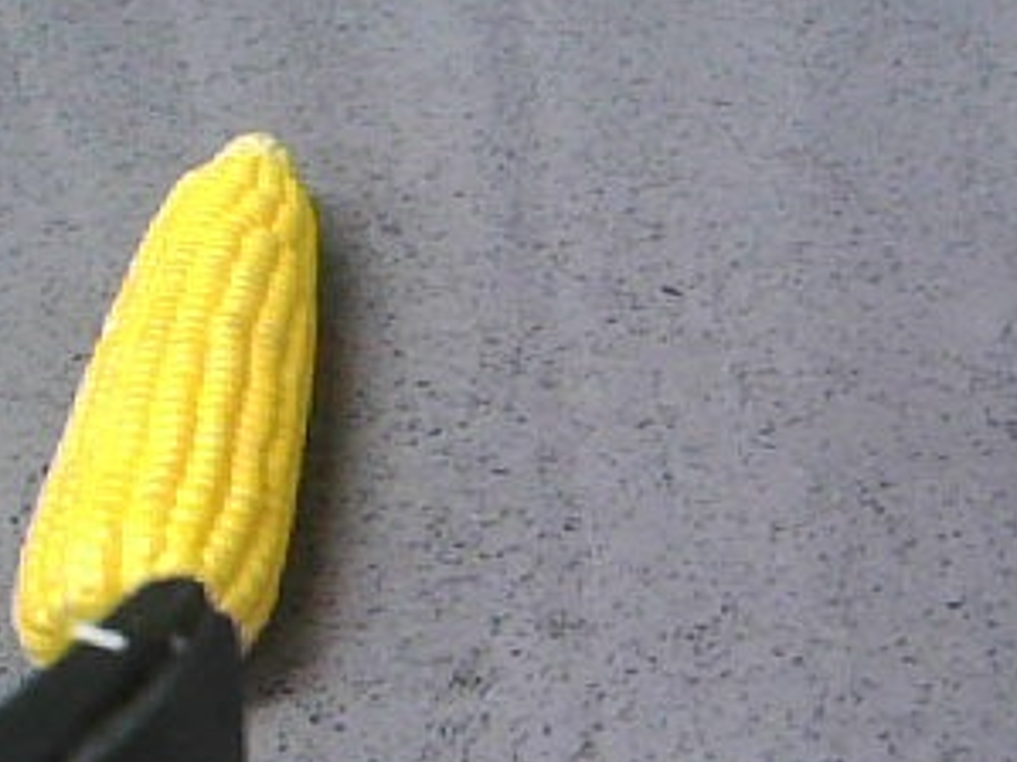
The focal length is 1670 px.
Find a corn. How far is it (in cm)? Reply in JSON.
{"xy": [171, 477], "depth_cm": 33.5}
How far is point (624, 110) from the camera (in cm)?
52.3
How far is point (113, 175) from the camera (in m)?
0.506
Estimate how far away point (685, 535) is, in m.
0.377
